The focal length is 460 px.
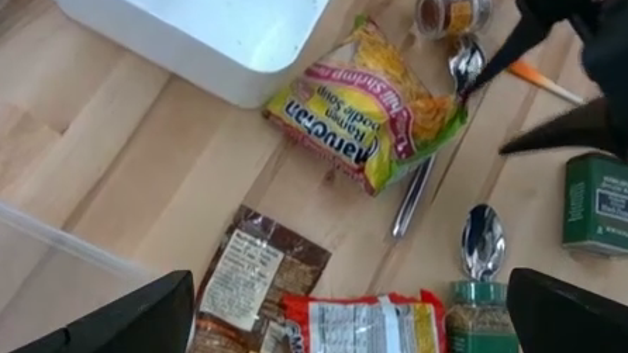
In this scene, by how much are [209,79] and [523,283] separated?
0.900 feet

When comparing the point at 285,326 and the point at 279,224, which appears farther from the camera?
the point at 279,224

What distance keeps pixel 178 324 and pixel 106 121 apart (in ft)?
0.90

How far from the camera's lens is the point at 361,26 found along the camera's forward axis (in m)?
0.37

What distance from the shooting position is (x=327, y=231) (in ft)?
1.14

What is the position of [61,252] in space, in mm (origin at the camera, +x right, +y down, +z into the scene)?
(-171, 51, 302)

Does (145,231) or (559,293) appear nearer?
(559,293)

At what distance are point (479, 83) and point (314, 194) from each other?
0.14 metres

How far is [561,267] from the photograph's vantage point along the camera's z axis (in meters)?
0.39

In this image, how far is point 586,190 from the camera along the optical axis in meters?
0.38

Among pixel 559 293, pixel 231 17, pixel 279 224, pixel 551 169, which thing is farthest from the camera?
pixel 551 169

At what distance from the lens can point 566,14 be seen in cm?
25.7

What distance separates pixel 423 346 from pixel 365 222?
10.1 cm

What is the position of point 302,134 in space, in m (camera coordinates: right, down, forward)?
(-0.009, -0.030, 0.336)

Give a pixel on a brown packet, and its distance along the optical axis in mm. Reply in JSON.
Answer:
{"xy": [244, 296], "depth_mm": 311}

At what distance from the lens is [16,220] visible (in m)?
0.30

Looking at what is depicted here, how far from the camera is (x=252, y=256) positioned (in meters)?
0.32

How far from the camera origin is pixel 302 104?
0.34 meters
